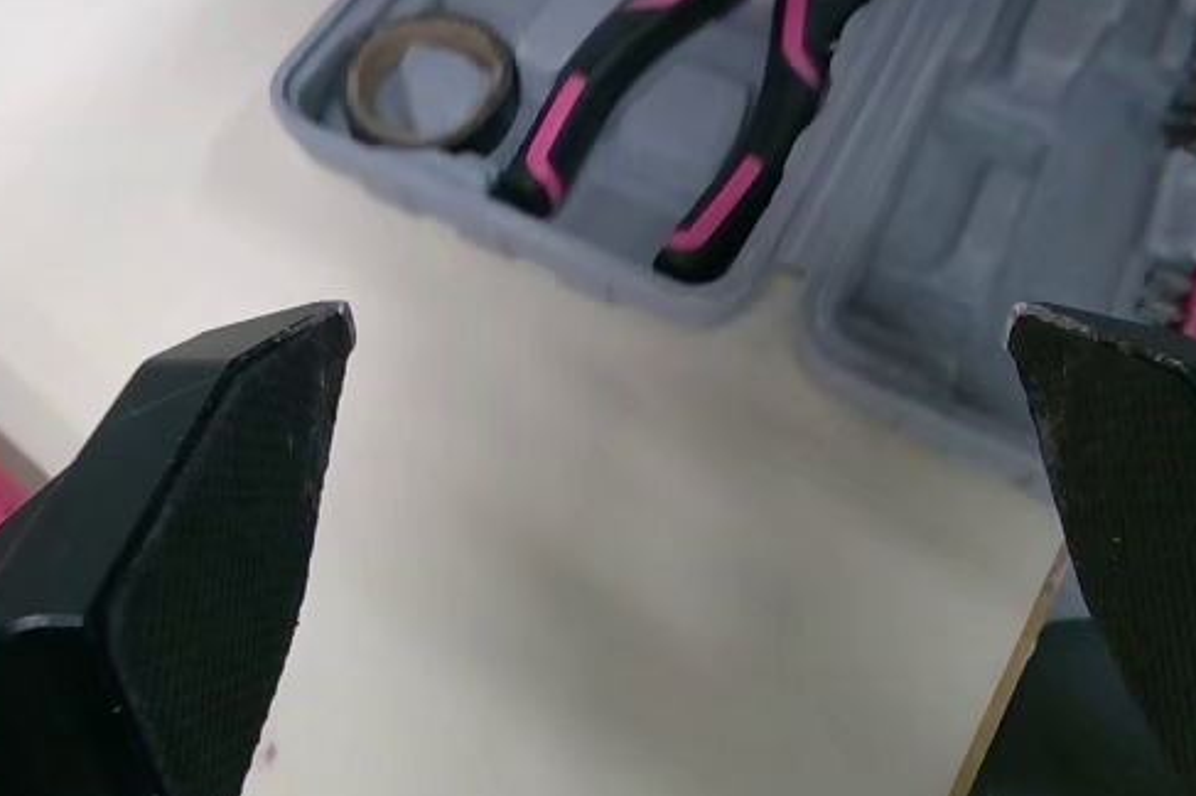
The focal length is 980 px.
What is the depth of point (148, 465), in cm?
6.5
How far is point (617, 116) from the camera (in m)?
0.230
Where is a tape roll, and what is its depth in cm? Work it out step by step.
Location: (472, 40)
Edge pixels: (347, 83), (516, 83)
Apparent span = 516 − 347 = 169 px
Physical span ≈ 4.1 cm
Distance from the camera = focal length × physical span ÷ apparent span = 980 × 4.1 ÷ 169 = 23.8 cm
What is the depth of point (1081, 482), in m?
0.088
